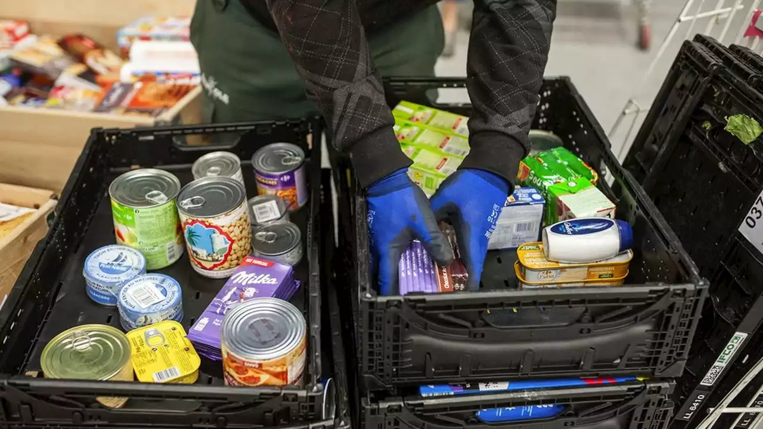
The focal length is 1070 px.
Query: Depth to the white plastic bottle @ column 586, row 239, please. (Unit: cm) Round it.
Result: 126 centimeters
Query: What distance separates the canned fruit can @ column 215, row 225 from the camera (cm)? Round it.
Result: 134 centimeters
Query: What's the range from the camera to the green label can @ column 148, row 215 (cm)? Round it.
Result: 136 centimeters
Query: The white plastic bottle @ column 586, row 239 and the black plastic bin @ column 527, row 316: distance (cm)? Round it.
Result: 13 centimeters
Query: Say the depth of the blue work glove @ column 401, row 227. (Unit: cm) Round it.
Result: 128 centimeters
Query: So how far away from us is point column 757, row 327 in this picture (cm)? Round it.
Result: 128 centimeters
